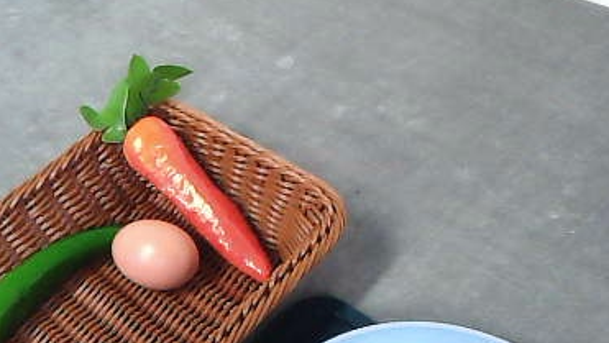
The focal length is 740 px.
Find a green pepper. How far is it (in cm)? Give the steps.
Pixel: (22, 296)
Edge pixels: (1, 278), (32, 312)
Apparent size = √((32 − 1)² + (312 − 278)²) = 46 px
True size ≈ 2.9 cm
Depth = focal length × true size ÷ apparent size = 740 × 2.9 ÷ 46 = 46.7 cm
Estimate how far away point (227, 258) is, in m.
0.468
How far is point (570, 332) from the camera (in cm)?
44.1
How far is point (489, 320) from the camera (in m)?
0.454
